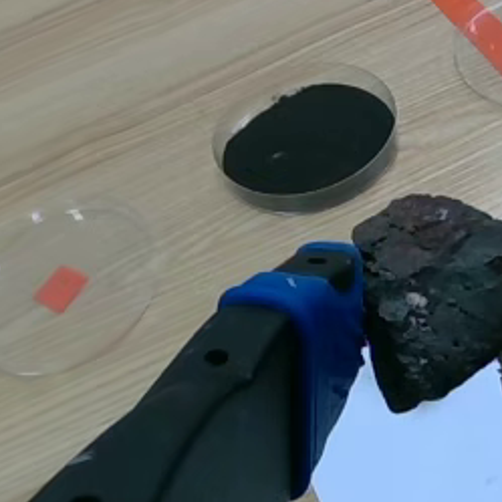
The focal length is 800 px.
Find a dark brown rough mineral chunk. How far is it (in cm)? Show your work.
Position in the image: (442, 279)
Endpoints: (429, 195), (455, 385)
Size in the image = sqrt((455 - 429)**2 + (385 - 195)**2) = 192 px
Actual size ~ 3.2 cm
Distance from the camera = focal length * actual size / size in the image = 800 * 3.2 / 192 = 13.3 cm
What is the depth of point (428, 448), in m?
0.28
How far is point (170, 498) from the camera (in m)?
0.08
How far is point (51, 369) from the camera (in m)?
0.32
